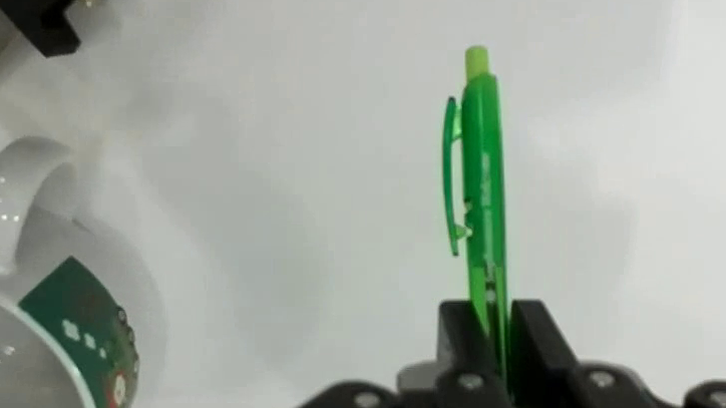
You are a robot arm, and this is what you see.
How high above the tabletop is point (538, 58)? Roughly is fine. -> It's 0 centimeters up.
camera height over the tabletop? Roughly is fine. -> It's 29 centimeters up.
